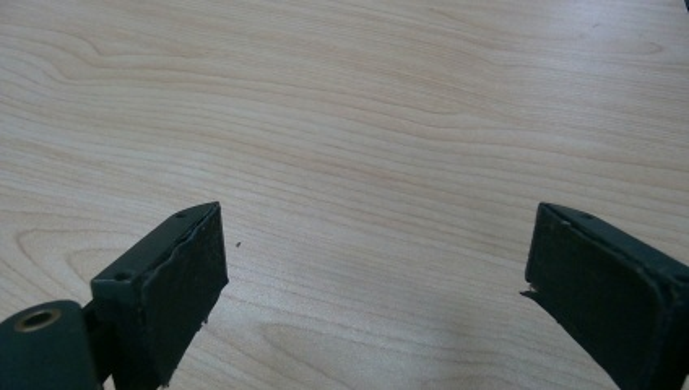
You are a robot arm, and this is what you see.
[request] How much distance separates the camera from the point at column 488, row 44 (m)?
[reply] Around 0.21 m.
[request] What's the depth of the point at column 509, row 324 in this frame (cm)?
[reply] Around 12 cm.
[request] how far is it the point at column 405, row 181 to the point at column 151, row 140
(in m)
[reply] Around 0.13 m.
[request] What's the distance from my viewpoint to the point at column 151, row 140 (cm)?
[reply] Around 18 cm.
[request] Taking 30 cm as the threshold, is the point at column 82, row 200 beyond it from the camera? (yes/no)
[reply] No.
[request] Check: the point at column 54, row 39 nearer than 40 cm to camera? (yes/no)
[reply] Yes.
